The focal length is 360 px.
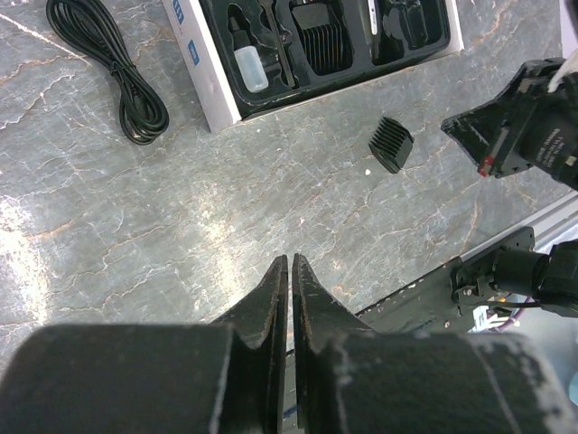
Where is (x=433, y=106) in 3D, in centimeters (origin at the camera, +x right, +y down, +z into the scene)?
(17.3, -13.9, 43.8)

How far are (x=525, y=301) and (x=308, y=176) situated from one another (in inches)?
16.44

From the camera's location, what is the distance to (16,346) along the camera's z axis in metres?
0.03

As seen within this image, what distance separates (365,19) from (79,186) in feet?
0.91

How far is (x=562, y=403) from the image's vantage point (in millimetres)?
31

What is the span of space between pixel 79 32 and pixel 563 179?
376 millimetres

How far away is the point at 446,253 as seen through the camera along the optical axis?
472 millimetres

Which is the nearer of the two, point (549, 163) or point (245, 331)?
point (245, 331)

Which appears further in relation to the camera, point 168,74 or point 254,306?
point 168,74

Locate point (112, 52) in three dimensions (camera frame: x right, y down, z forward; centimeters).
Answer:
(-12.7, -11.6, 24.5)

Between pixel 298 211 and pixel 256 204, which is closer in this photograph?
pixel 256 204

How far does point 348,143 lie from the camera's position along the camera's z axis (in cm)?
37.7

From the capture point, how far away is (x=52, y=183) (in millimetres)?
249

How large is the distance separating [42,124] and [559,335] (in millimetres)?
841

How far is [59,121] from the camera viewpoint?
248 millimetres

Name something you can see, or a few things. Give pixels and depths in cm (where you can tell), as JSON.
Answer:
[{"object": "small clear bottle", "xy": [248, 68]}, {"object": "coiled black cord", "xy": [125, 76]}, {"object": "black comb attachment", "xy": [392, 144], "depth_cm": 39.3}]

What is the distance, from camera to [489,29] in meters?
0.48

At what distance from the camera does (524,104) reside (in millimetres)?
281
